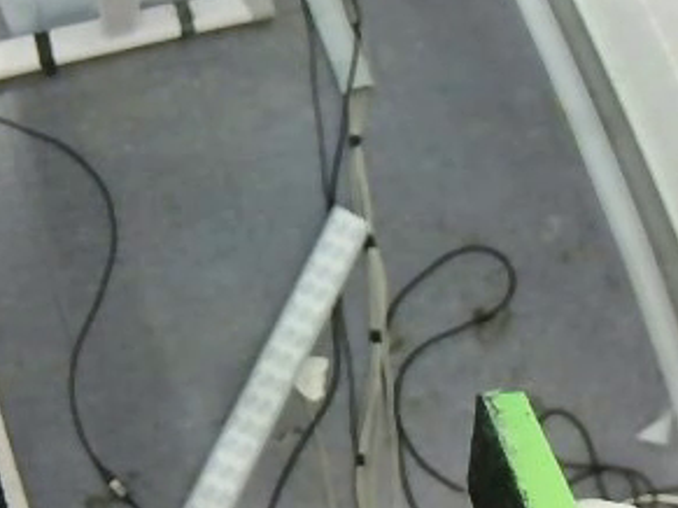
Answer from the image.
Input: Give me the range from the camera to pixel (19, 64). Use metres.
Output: 1.22 meters
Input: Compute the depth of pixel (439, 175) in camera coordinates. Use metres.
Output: 1.37 meters
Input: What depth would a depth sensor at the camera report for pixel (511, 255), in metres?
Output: 1.36 meters
